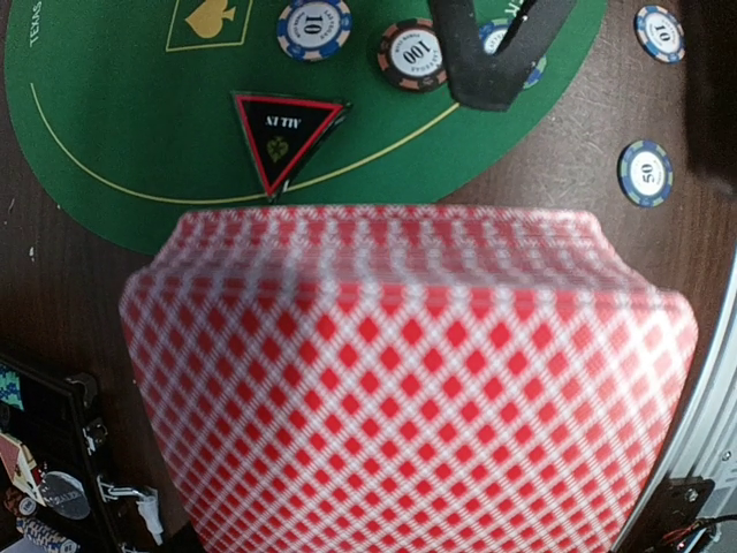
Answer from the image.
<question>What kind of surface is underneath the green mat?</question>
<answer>A dark brown wooden table</answer>
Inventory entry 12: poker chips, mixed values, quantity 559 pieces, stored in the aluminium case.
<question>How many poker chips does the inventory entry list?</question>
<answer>559 pieces</answer>
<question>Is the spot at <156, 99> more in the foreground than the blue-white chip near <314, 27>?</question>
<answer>No.</answer>
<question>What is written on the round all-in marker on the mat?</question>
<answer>The marker is triangular rather than round, and it reads "ALL IN".</answer>
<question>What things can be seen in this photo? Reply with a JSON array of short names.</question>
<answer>["playing cards", "poker chips", "triangular marker", "green poker mat", "table", "black gripper finger", "open case"]</answer>
